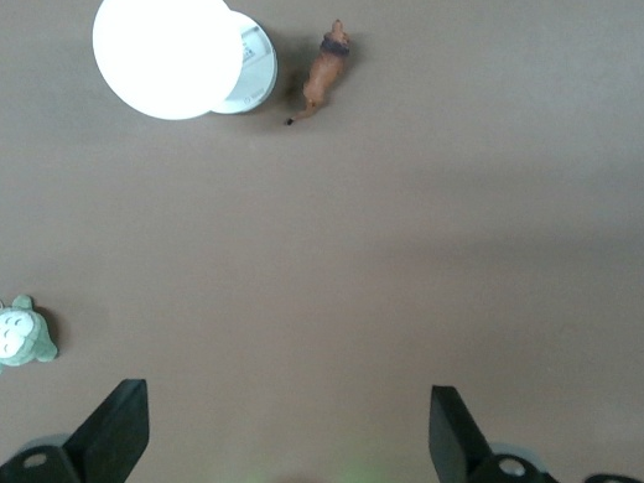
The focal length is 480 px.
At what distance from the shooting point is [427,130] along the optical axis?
61.4cm

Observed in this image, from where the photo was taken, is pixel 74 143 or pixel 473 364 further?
pixel 473 364

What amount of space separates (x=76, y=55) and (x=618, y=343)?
83.2 cm

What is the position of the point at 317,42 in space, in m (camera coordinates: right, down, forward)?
(-0.005, -0.247, 0.589)

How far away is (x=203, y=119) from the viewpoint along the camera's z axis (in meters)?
0.614

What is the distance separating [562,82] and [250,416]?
2.064 ft

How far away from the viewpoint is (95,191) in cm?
63.7

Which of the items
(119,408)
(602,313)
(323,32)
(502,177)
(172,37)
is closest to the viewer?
(119,408)

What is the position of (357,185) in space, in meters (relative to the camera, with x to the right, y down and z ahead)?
(0.046, -0.074, 0.632)

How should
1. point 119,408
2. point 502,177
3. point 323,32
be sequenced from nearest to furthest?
1. point 119,408
2. point 323,32
3. point 502,177

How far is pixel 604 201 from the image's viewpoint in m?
0.634

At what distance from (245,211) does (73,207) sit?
234mm

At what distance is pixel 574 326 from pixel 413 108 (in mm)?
383

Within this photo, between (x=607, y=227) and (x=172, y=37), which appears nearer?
(x=172, y=37)

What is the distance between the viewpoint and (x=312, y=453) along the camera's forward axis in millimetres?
734

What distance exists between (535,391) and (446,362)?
142mm

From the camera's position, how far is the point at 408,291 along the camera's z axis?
668mm

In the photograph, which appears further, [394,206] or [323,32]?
[394,206]

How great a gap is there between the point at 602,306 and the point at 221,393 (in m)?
0.559

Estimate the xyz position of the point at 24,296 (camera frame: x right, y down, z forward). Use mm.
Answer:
(-419, 78, 671)

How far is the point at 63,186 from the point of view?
63.6cm

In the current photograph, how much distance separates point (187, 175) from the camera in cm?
63.1

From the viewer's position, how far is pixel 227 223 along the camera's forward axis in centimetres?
64.7
